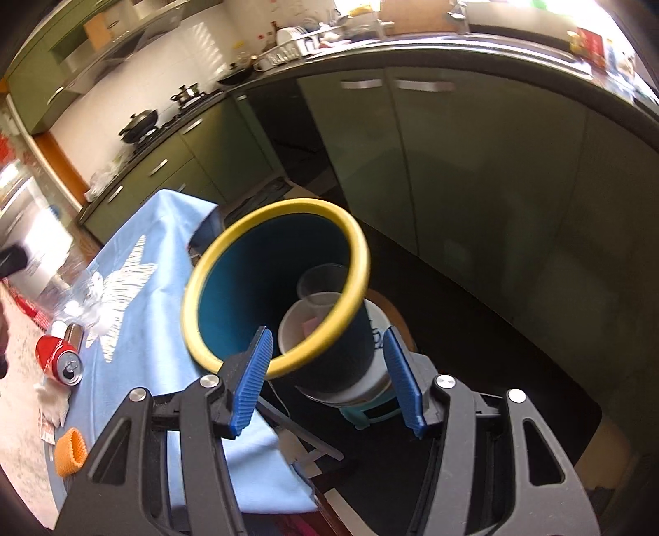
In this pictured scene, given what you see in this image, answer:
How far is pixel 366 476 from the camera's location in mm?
567

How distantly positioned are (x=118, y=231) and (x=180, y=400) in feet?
1.77

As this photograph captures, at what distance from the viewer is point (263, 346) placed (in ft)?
0.35

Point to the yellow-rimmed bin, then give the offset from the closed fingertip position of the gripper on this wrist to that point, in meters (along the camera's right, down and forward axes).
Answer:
(275, 284), offset (-0.082, -0.014, 0.264)

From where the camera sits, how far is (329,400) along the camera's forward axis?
0.40 m

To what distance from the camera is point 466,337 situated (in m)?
0.71

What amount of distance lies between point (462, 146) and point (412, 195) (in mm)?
268

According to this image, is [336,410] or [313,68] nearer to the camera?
[313,68]

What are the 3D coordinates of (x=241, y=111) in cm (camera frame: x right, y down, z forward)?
(-52.2, -97.0, 127.2)

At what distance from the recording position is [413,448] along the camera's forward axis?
578mm

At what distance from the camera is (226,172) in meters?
1.50

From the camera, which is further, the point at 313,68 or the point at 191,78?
the point at 191,78

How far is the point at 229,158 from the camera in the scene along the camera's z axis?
1.46 meters

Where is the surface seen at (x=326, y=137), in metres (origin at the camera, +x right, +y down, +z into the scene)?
(-0.003, -0.465, 0.806)

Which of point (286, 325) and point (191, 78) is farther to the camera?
point (191, 78)

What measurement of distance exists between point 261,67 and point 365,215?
113.7cm

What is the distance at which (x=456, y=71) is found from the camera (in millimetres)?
281

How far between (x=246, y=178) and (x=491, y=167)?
1.57 metres
